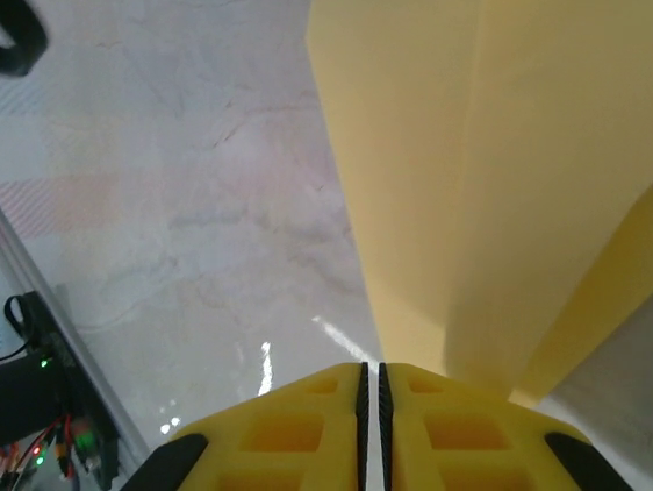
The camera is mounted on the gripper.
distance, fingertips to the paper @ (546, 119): 2.4in
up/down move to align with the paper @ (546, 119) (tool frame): up 2.0in
